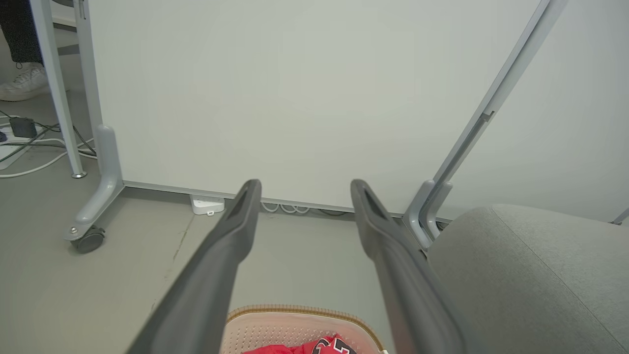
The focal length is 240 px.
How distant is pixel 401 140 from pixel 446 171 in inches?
9.16

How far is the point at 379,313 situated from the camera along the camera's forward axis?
614 millimetres

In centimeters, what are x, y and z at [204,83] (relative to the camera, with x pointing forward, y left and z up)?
(55.3, 24.9, 19.5)

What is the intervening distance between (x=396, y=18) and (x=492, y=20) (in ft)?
0.796

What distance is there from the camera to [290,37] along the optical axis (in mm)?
523

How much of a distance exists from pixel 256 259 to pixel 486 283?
0.535m

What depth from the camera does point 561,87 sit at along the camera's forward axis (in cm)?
67.7

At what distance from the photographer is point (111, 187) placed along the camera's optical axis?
626 millimetres

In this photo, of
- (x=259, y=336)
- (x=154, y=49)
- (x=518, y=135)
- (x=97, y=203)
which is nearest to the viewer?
(x=259, y=336)

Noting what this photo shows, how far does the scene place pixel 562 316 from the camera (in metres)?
0.354

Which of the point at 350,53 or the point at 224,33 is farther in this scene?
the point at 350,53

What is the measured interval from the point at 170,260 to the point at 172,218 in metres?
0.147

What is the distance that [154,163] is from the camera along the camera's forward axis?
0.645 m

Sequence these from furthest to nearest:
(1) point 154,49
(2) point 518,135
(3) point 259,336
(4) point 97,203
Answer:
1. (2) point 518,135
2. (4) point 97,203
3. (1) point 154,49
4. (3) point 259,336

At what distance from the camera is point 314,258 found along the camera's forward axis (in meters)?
0.710

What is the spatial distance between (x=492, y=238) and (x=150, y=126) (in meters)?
0.825

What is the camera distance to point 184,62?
1.718ft

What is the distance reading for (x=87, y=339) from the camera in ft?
1.361

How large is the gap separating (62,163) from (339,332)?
38.27 inches

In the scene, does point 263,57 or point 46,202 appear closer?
point 263,57

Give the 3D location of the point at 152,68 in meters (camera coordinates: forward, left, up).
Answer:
(0.521, 0.350, 0.221)

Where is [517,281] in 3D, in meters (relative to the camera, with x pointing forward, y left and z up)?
(0.427, -0.377, -0.209)

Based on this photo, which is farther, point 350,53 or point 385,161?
point 385,161
